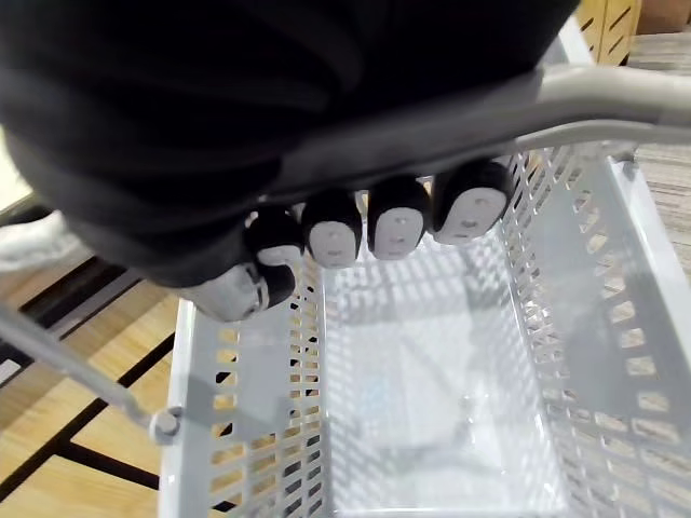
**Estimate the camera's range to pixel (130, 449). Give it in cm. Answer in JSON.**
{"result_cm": 30.3}

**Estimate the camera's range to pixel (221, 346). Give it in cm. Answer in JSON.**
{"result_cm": 20.0}

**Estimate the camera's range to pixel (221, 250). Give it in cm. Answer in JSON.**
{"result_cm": 7.0}

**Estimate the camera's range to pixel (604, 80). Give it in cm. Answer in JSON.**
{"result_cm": 5.7}

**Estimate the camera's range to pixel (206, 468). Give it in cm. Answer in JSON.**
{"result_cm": 17.0}

